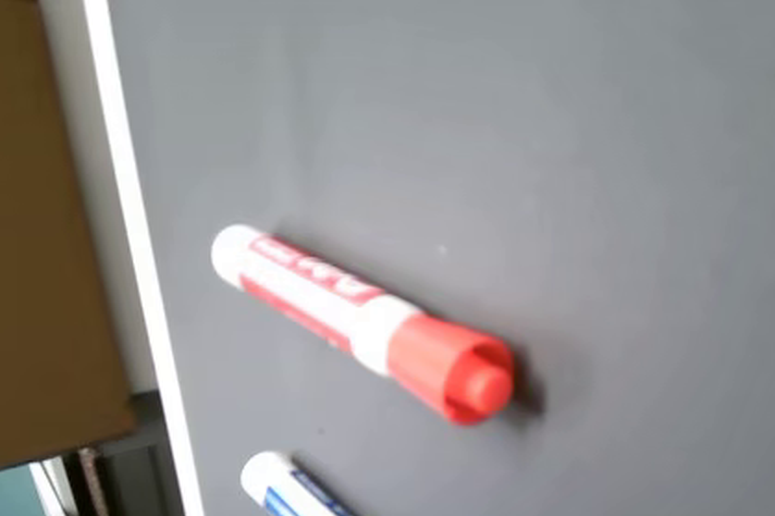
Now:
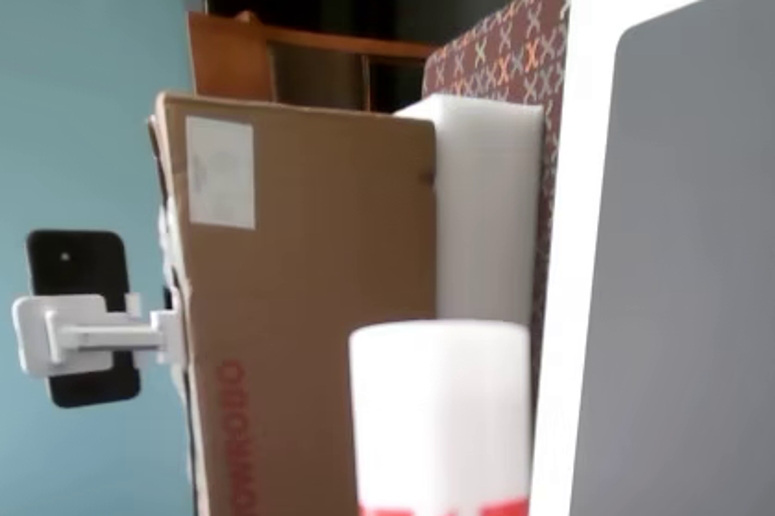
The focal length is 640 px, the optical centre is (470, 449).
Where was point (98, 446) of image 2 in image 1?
out of view
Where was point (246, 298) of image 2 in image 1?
out of view
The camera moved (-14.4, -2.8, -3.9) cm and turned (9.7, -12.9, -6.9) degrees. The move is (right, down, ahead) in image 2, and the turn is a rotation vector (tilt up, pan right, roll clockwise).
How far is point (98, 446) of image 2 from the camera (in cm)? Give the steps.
In image 1: out of view, so can't triangulate
Depth ~ 269.6 cm
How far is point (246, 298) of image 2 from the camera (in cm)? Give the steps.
In image 1: out of view, so can't triangulate
Depth ~ 63.0 cm
